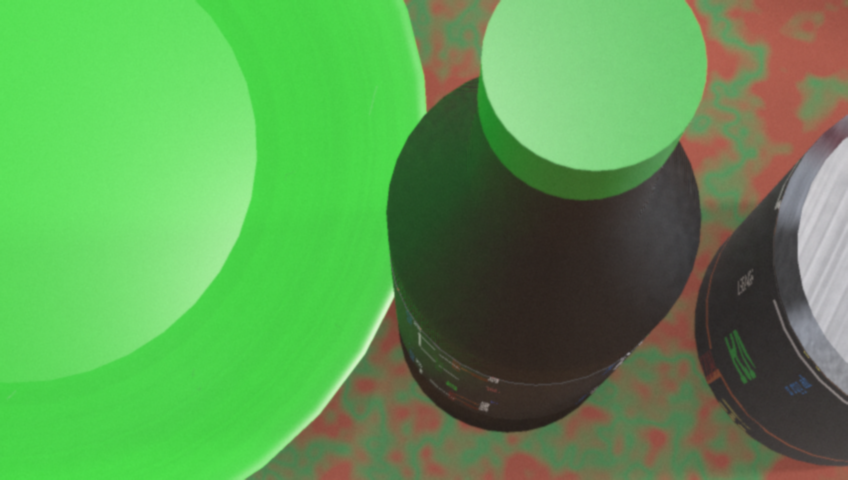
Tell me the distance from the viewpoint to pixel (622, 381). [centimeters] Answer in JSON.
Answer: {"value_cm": 43.5}
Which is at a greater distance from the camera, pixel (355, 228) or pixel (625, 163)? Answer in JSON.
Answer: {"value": "pixel (355, 228)"}
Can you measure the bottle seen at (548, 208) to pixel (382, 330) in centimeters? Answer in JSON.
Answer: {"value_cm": 20.7}
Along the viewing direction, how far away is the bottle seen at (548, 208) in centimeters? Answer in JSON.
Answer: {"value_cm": 23.5}
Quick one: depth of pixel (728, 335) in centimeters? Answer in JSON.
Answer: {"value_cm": 38.8}
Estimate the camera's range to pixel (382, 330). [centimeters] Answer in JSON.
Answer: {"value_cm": 43.7}
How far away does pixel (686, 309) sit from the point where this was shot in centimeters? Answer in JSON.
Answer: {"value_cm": 43.9}
